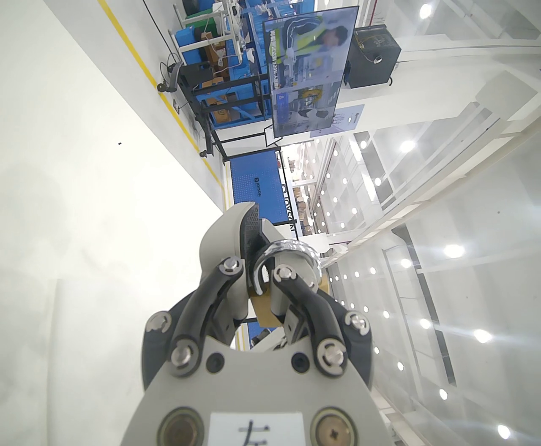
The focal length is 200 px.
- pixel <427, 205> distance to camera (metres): 6.64
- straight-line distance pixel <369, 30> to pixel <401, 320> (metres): 8.65
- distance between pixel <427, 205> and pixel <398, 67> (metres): 5.34
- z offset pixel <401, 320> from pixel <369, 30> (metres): 4.60
